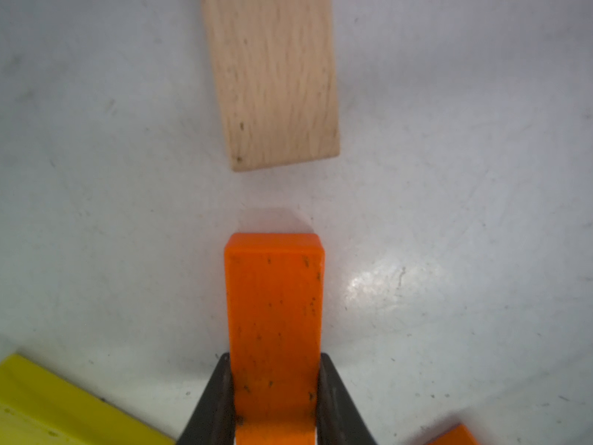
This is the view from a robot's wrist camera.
Query: If the end effector should aim straight at the pale wood block located at (x=274, y=84), what in-plane move is needed? Roughly is fine.
Result: Right 1 millimeter, up 89 millimeters
Query: on the wrist cam picture how far up or down is the orange block located at (x=274, y=308) from where the fingers aim
Roughly is fine.
Result: Up 34 millimeters
Query: am i left of the yellow block located at (x=37, y=408)
(Y/N)
Result: N
Query: In the left-right direction, how far is the orange block located at (x=274, y=308) from the fingers? Roughly is fine.
Result: Right 1 millimeter
